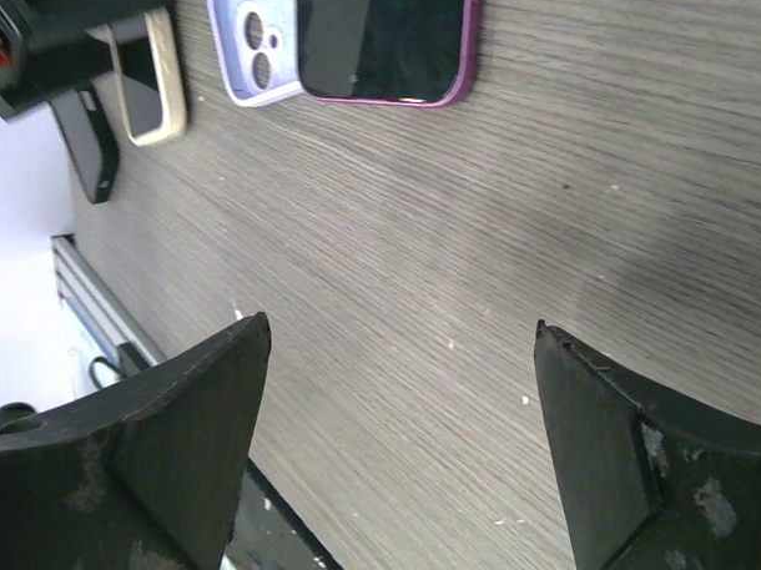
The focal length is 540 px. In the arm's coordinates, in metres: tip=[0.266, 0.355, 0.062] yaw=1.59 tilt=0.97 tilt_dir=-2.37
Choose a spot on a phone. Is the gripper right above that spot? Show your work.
Phone: pixel (386, 21)
Going straight down, the gripper lands at: (501, 299)
Offset right in the picture ≈ -0.037 m
Offset up in the picture ≈ 0.090 m
Picture right, in the arm's axes = (cos(yaw), sin(yaw)) = (cos(1.59), sin(1.59)) = (-0.019, 1.000)
Picture up, in the arm's axes = (-sin(yaw), cos(yaw)) = (-1.000, -0.019)
Move = offset right × picture right + offset up × picture up = -0.037 × (-0.019, 1.000) + 0.090 × (-1.000, -0.019) = (-0.089, -0.039) m
New position = tip + move = (0.266, 0.355) + (-0.089, -0.039) = (0.177, 0.316) m
Length of the move = √((-0.089)² + (-0.039)²) = 0.097 m
Lined up (within 0.02 m)? 0.097 ≥ 0.02, so no
